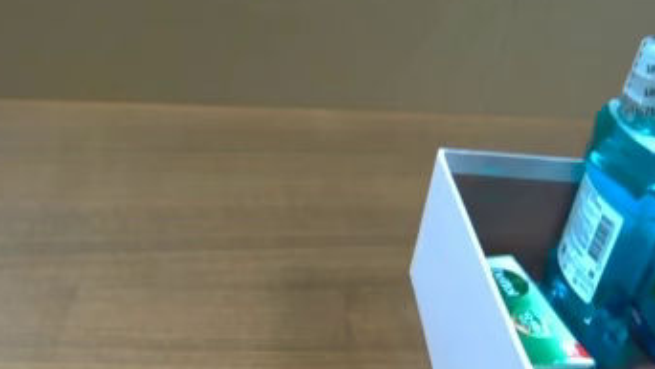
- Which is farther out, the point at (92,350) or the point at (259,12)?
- Of the pair the point at (92,350) and the point at (259,12), the one farther out is the point at (259,12).
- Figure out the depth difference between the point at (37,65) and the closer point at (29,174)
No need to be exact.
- The distance from the camera to the point at (37,65) minus the distance to the point at (29,174) comes out to 0.10 metres.
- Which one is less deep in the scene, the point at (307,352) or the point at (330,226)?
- Of the two, the point at (307,352) and the point at (330,226), the one nearest the camera is the point at (307,352).
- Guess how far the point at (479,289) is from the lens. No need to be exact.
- The distance between the lens and the point at (479,289) is 0.28 metres.
